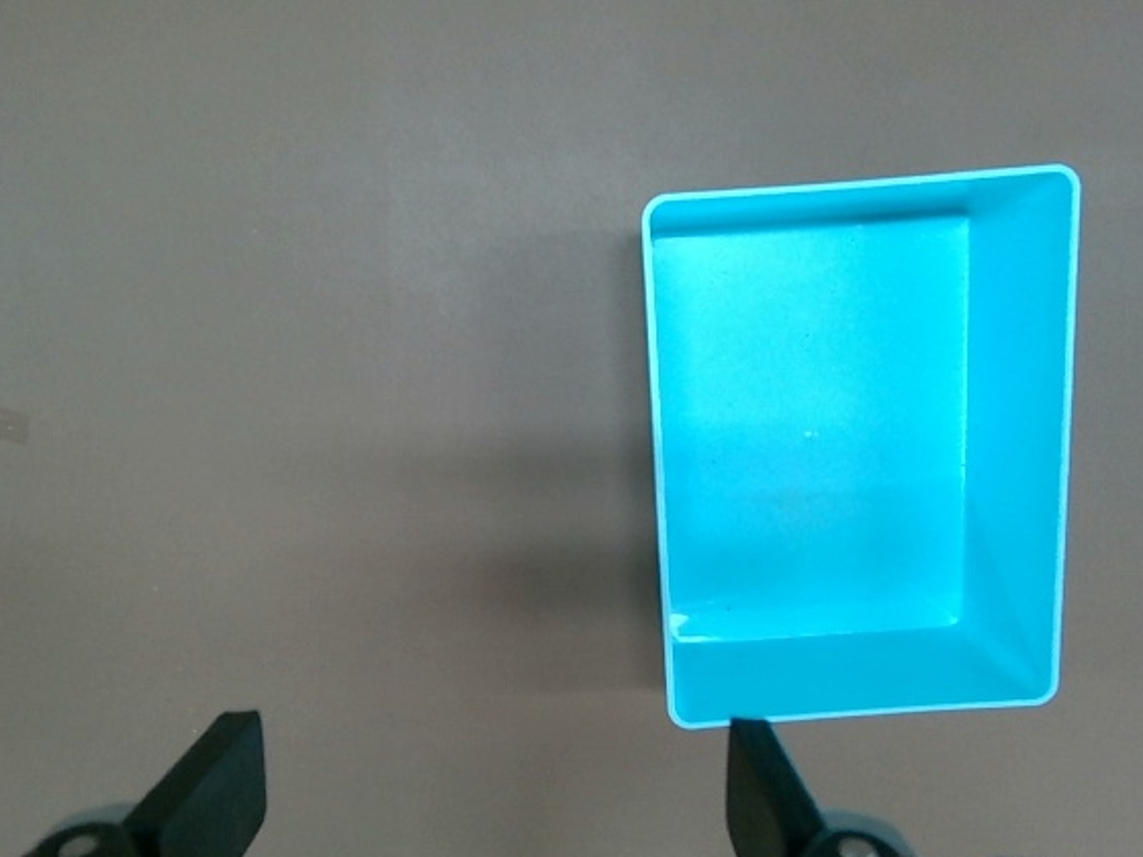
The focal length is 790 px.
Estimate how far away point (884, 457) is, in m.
0.557
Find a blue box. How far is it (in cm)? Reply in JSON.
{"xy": [861, 342], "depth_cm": 54.4}
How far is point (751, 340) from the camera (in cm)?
54.5
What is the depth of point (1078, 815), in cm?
60.5
